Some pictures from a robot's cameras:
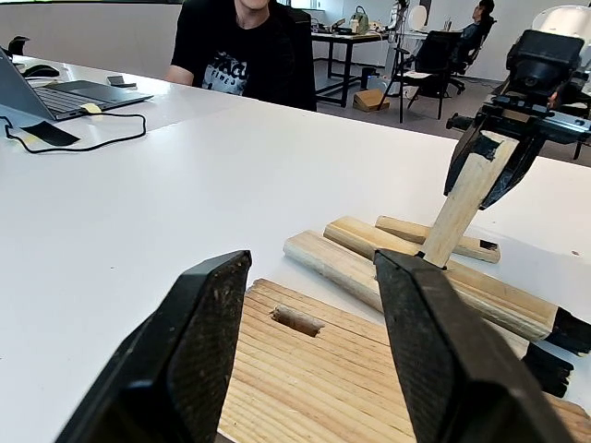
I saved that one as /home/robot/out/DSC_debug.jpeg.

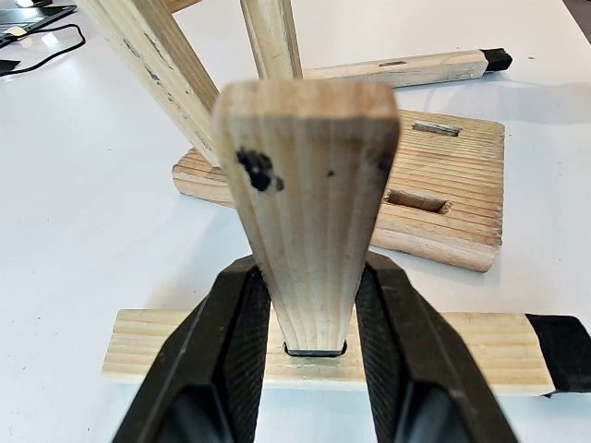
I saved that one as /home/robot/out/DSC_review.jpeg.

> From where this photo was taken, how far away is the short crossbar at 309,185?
5.2 centimetres
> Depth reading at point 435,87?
30.6 centimetres
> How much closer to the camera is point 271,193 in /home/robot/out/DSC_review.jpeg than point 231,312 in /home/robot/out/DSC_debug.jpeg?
2.8 centimetres
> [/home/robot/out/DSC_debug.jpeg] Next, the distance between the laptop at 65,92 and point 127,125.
27.3 centimetres
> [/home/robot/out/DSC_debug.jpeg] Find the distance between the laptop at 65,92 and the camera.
65.3 centimetres
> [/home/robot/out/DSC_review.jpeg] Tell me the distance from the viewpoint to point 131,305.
18.1 centimetres
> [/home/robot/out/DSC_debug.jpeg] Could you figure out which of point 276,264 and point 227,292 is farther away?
point 276,264
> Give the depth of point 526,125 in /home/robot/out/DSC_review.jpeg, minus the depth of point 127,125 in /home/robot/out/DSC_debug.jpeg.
-29.4 centimetres
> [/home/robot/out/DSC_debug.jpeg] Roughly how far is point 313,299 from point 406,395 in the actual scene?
14.9 centimetres
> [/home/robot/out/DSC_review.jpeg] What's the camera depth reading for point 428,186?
18.2 centimetres
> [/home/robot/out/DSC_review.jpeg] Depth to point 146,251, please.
20.4 centimetres
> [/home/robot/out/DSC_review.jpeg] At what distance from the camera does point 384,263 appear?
8.0 centimetres
